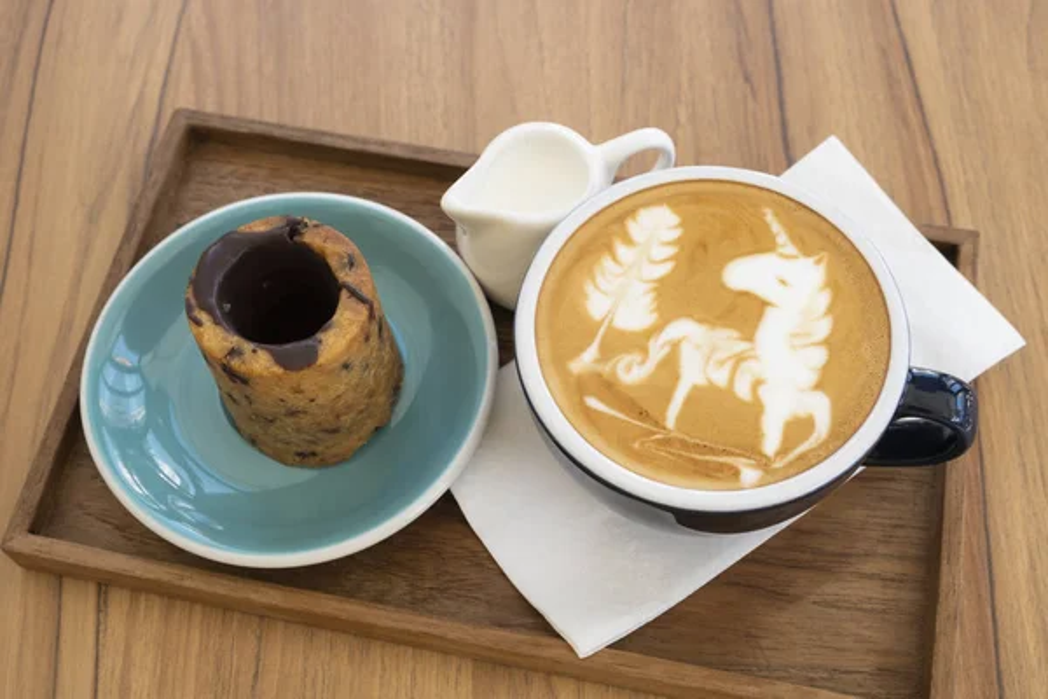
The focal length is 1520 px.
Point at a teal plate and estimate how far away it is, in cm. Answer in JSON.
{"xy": [224, 470], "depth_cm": 49.6}
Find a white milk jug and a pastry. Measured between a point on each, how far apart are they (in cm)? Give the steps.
White milk jug: at (533, 194), depth ≈ 51.3 cm
Pastry: at (296, 339), depth ≈ 48.2 cm
Offset in the image plane ≈ 9.0 cm
Depth offset = 51.3 − 48.2 = 3.1 cm
Distance = √(offset in the image plane² + depth offset²) = √(9.0² + 3.1²) = 9.5 cm
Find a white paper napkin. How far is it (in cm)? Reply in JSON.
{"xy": [641, 542], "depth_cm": 48.1}
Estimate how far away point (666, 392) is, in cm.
45.1
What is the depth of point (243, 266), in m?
0.457
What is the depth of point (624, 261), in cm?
47.2
